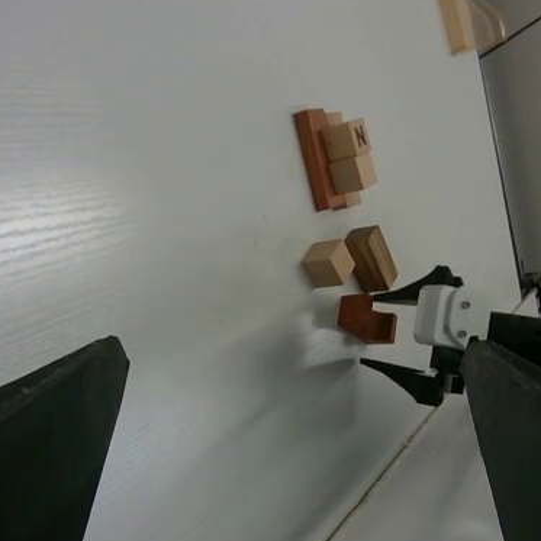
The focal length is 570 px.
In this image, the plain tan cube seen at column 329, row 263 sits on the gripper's right.
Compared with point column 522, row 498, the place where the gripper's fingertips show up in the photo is higher.
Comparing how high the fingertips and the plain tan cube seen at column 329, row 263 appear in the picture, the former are lower.
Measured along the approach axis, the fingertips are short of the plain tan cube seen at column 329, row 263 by 24 cm.
